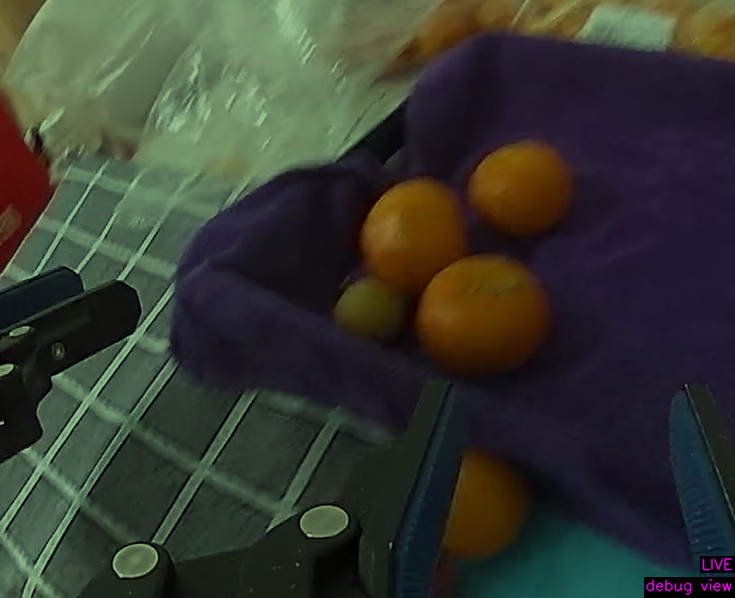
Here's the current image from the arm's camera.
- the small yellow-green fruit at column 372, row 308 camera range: 227 mm
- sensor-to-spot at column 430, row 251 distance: 226 mm
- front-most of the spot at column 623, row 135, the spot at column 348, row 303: the spot at column 348, row 303
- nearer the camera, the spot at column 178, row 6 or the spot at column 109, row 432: the spot at column 109, row 432
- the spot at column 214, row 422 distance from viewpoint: 246 mm
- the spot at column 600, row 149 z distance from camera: 276 mm
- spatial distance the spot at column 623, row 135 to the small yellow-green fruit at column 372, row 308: 151 mm
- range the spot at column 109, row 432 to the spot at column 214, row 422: 56 mm
